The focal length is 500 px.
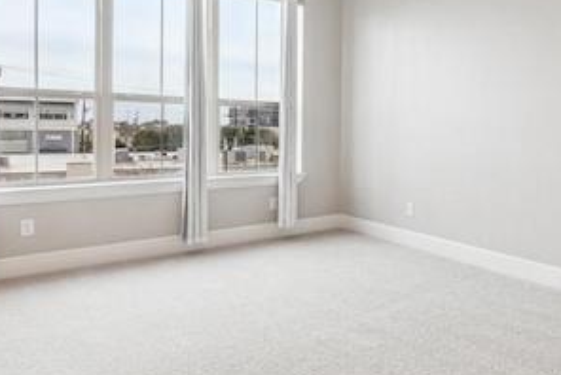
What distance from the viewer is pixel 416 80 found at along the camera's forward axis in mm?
4361

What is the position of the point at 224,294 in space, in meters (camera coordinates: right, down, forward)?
(-0.32, 0.69, 3.58)

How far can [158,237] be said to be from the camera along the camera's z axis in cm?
466

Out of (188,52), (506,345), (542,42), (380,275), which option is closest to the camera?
(506,345)

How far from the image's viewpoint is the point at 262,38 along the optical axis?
4995mm

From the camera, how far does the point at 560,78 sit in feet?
10.1

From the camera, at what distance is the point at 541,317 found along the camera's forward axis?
2783 mm

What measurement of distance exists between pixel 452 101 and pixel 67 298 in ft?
10.2

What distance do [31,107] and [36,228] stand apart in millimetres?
898

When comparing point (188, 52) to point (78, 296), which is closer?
point (78, 296)

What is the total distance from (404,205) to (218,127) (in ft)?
6.20

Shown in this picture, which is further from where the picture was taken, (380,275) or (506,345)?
(380,275)

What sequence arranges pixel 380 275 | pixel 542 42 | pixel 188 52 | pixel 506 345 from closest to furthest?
pixel 506 345
pixel 542 42
pixel 380 275
pixel 188 52

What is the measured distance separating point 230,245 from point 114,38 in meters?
2.02

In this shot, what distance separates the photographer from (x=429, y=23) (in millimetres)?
4155

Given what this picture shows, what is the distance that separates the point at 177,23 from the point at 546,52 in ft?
10.3

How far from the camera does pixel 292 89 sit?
4927 millimetres

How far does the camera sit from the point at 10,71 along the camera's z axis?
4.13 meters

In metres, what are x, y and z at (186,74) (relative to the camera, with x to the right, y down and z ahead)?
(-0.74, -0.97, 4.45)

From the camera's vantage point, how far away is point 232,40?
15.9ft

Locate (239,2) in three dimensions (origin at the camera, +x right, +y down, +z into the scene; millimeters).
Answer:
(-354, -1779, 4839)

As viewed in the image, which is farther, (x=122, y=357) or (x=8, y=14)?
(x=8, y=14)

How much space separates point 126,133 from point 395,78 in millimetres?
2398
